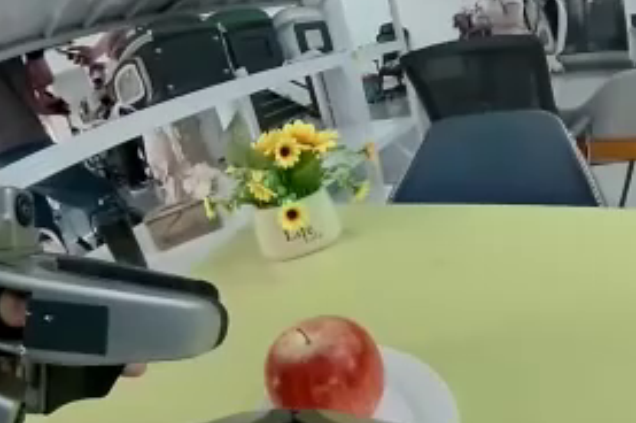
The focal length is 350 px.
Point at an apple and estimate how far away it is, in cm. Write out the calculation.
Pixel: (324, 362)
Edges: (268, 358), (382, 369)
Size in the image = √((382 - 268)² + (369 - 358)²) = 115 px
Physical size ≈ 7.3 cm
Distance from the camera = focal length · physical size / size in the image = 350 · 7.3 / 115 = 22.2 cm
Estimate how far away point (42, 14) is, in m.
0.815
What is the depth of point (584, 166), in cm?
53.8
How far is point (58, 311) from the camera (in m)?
0.113
